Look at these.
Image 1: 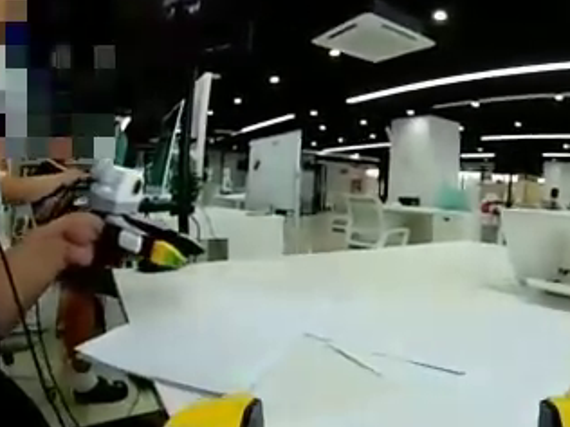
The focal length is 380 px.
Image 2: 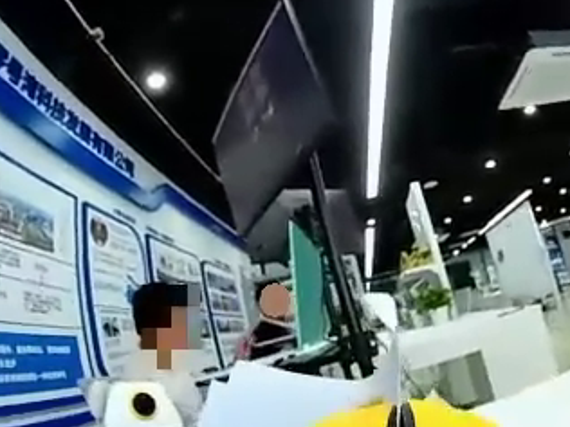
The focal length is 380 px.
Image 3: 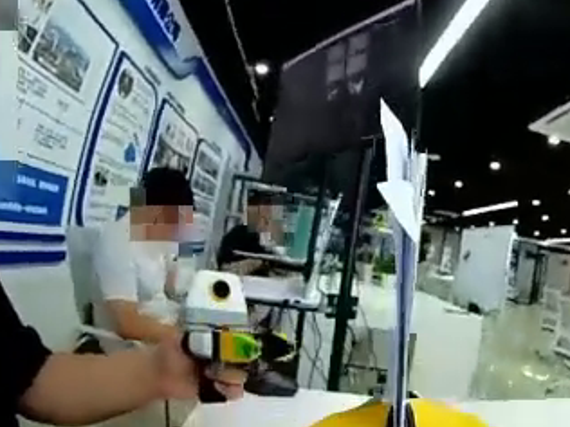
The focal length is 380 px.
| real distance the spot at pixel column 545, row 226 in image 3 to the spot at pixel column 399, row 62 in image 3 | 4833 millimeters. |
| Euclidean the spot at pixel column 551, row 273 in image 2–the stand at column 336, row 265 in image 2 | 1775 millimeters. |
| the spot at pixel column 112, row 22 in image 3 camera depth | 1798 millimeters. |
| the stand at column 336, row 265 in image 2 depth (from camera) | 856 millimeters. |
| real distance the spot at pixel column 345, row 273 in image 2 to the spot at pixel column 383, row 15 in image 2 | 1794 millimeters. |
